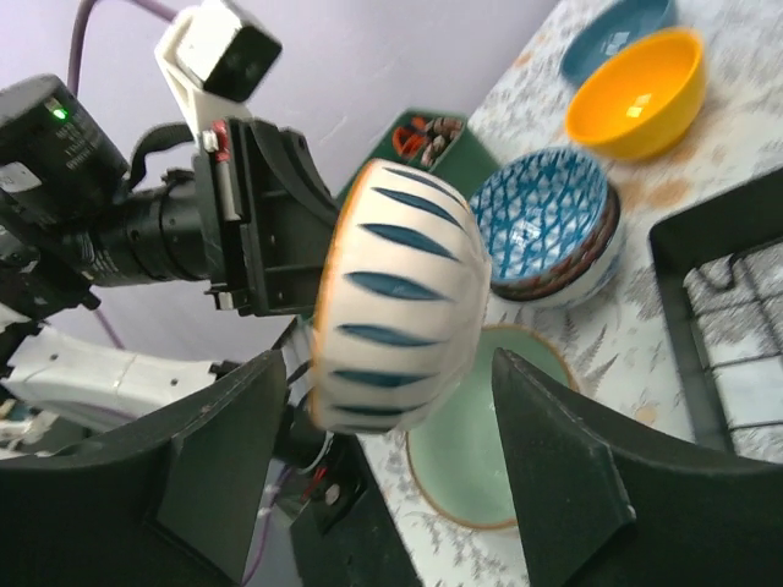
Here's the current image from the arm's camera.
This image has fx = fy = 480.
Is the blue-white patterned bowl located at 540,207 on the gripper's right or left side? -> right
Give the straight-line distance between the striped bowl located at 404,292 and the tool tip. -> 2.2 centimeters
Please tell me the depth of the blue-white patterned bowl located at 540,207 as seen from the camera. -> 39.6 centimeters
